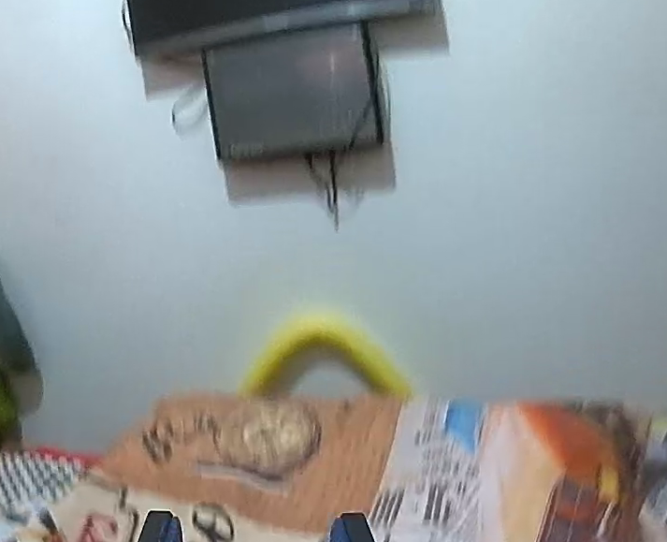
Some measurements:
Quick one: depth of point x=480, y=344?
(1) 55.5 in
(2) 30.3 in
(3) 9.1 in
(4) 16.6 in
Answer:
(1)
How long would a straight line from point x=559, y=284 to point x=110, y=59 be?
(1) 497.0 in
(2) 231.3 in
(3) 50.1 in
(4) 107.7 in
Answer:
(3)
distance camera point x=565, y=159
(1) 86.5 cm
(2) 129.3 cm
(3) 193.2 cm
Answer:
(2)
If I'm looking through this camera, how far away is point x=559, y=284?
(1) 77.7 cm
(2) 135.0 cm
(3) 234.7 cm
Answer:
(2)
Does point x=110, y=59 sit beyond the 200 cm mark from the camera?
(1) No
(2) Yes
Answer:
(1)
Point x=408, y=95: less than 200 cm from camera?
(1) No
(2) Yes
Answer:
(2)
